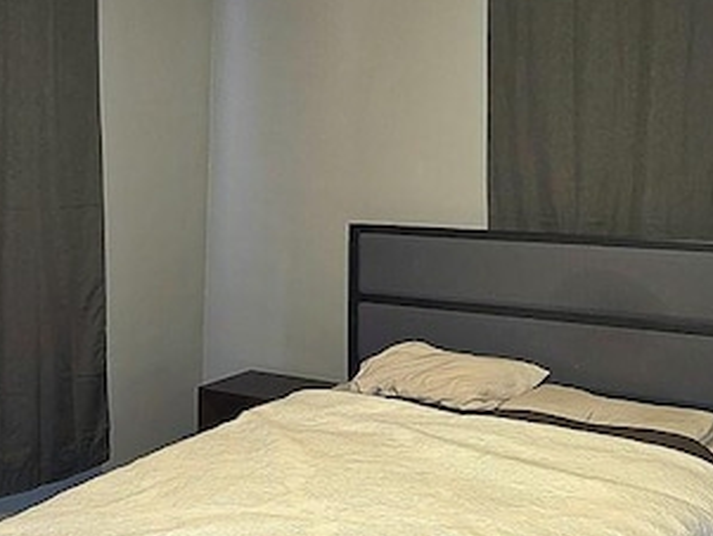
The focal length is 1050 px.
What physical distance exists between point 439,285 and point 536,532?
5.57 feet

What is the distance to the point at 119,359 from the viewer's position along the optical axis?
14.2 feet

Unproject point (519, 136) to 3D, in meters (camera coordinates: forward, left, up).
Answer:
(3.99, -0.61, 0.50)

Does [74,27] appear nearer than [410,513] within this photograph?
No

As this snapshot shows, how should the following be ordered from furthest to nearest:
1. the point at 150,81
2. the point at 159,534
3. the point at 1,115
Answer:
the point at 150,81
the point at 1,115
the point at 159,534

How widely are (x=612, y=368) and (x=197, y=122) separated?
2.12 meters

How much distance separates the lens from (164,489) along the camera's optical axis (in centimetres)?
262

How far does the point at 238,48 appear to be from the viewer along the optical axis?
4.64 m

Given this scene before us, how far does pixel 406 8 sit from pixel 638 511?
2401mm

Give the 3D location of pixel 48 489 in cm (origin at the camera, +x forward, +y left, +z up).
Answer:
(408, 120, -86)

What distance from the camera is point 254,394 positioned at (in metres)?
4.16

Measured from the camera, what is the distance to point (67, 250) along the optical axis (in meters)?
3.90

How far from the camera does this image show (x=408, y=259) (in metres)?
4.08

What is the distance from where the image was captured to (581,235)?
376 cm

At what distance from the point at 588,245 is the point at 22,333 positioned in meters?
2.02

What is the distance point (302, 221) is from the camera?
14.9ft

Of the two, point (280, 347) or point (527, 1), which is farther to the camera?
point (280, 347)

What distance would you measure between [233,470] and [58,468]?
141 cm

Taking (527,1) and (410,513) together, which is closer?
(410,513)

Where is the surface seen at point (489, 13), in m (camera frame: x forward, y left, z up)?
(4.02, -0.51, 0.98)

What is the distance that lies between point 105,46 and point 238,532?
2.39 metres

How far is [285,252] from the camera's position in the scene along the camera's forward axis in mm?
4604

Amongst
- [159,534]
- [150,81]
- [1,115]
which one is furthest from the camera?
[150,81]
